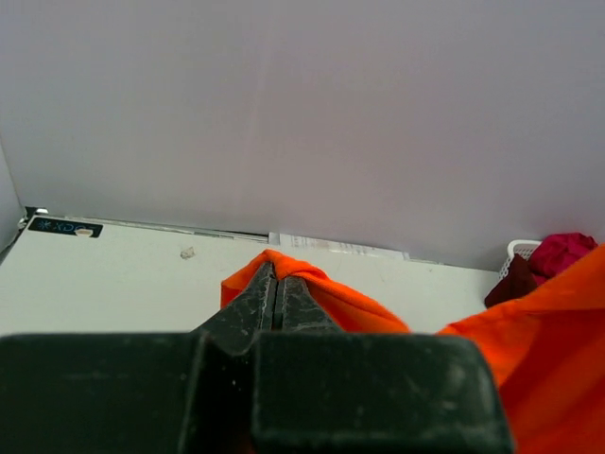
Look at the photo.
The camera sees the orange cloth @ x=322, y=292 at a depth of 0.133 m.
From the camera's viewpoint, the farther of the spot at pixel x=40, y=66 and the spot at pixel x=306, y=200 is the spot at pixel x=306, y=200.
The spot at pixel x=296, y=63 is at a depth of 0.554 m.
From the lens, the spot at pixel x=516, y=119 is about 0.648 m away.
